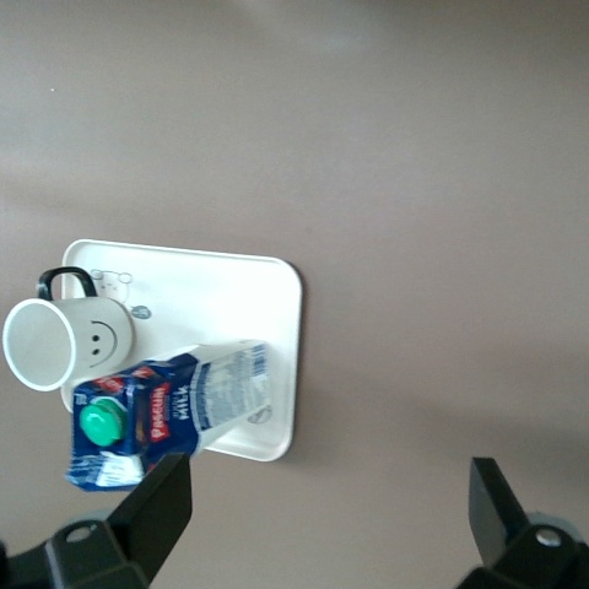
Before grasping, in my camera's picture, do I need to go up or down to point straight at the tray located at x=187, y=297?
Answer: up
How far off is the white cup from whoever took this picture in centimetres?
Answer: 47.6
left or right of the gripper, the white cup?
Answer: left
